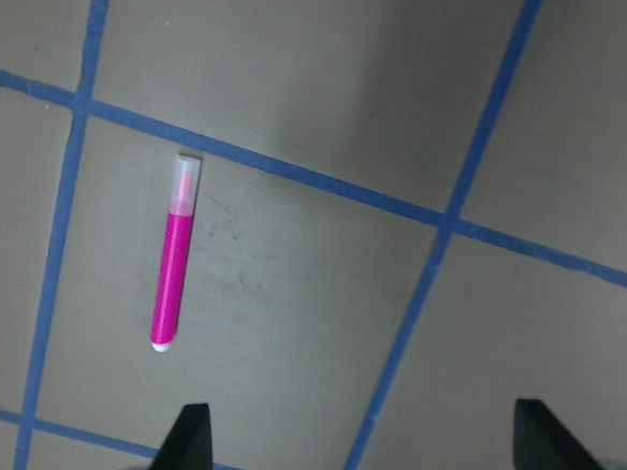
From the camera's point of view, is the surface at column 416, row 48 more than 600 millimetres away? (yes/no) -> No
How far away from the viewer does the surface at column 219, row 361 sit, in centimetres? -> 36.1 centimetres from the camera.
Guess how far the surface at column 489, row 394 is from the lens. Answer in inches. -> I'd say 14.8 inches.
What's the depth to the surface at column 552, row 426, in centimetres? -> It's 12.5 centimetres away.
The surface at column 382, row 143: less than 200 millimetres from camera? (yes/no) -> No
